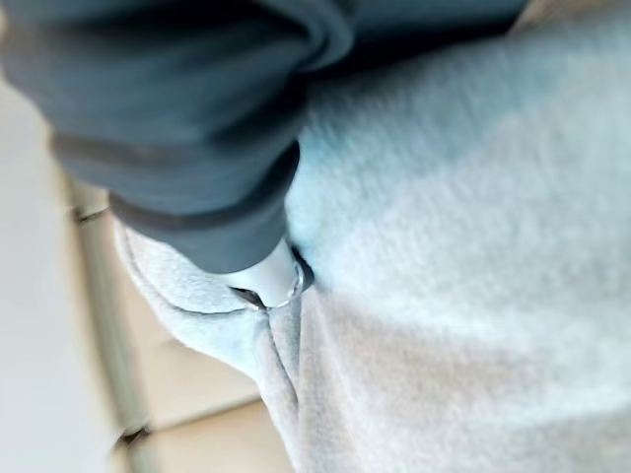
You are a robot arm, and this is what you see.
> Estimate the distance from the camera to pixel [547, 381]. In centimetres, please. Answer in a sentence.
It's 9.0 centimetres away.
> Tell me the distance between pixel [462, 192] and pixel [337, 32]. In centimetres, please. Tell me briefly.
About 5.1 centimetres, straight-line.
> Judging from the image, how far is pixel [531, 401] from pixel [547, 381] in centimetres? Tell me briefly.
Somewhere around 0.8 centimetres.
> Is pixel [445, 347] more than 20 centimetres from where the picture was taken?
no
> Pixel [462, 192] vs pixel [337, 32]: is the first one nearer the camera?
no
